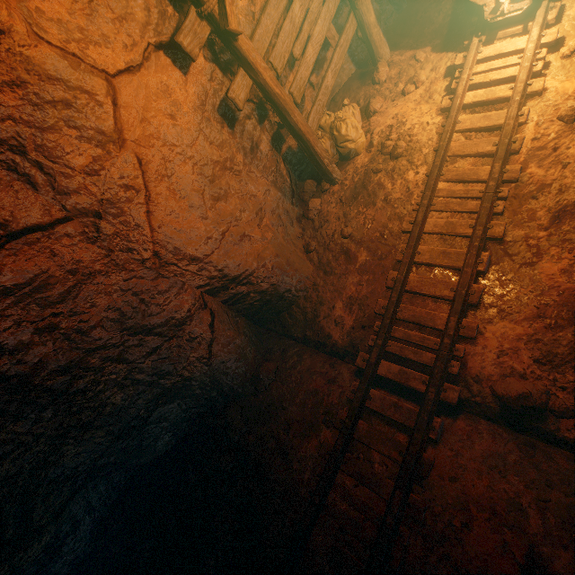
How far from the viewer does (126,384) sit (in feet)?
12.0

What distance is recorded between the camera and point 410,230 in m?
4.01

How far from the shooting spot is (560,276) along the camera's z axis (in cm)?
304

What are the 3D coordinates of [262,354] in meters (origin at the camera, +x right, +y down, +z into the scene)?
(-0.40, 1.08, 4.65)

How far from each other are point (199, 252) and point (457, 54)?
4.97 metres

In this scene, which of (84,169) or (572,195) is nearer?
(84,169)

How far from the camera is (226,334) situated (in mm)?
4176

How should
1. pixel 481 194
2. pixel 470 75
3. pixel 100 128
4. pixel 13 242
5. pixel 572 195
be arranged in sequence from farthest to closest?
1. pixel 470 75
2. pixel 481 194
3. pixel 572 195
4. pixel 100 128
5. pixel 13 242

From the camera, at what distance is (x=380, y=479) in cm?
303

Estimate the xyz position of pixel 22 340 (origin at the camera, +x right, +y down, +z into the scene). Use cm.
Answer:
(-247, 49, 268)

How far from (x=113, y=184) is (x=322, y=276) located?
3.05m

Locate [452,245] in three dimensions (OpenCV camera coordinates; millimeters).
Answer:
(2132, -540, 3719)

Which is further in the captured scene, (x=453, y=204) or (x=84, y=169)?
(x=453, y=204)

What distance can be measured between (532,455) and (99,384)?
15.1 ft

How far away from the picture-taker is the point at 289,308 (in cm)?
484

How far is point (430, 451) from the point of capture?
3.04 metres

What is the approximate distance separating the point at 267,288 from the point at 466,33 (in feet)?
16.5

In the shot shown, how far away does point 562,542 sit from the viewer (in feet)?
7.50

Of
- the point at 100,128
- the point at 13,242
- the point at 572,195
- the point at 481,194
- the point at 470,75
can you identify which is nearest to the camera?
the point at 13,242

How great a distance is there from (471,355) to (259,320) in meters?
3.14

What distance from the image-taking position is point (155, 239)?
323 cm

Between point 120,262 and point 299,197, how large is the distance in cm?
343

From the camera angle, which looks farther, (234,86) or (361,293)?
(361,293)
